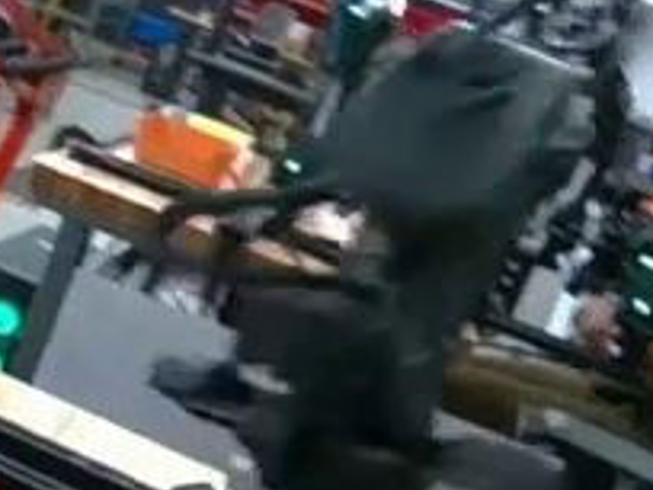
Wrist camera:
Which one's nearer, pixel (270, 456) or pixel (164, 261)? Tell me briefly.
=> Should be pixel (270, 456).
Any idea how far pixel (113, 113) is from pixel (270, 456)? No need to be exact. Answer in a sentence.
=> It's about 5.2 m.
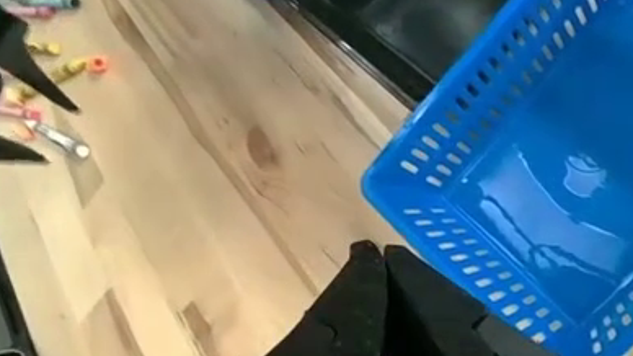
Which one's nearer, pixel (222, 222) or pixel (367, 342)? Tell me briefly.
=> Should be pixel (367, 342).
Any idea how far pixel (219, 40) is from pixel (459, 289)? No need to be exact. Answer in a sentence.
=> It's about 0.3 m.
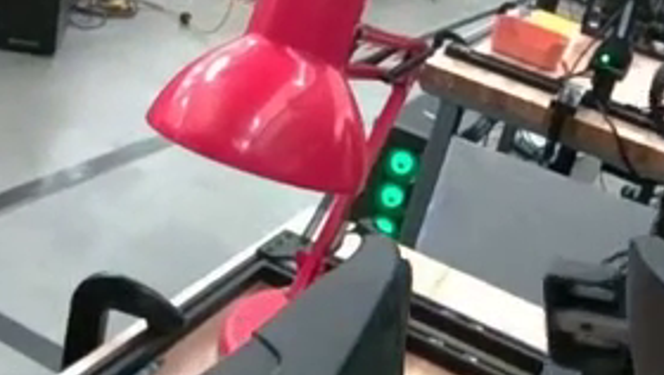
Which one's nearer, pixel (141, 259) or pixel (200, 210)? Tell me briefly.
=> Should be pixel (141, 259).
Any idea how far pixel (36, 191) is from pixel (382, 259)? No need to be exact. Answer in a sentence.
=> It's about 2.7 m.
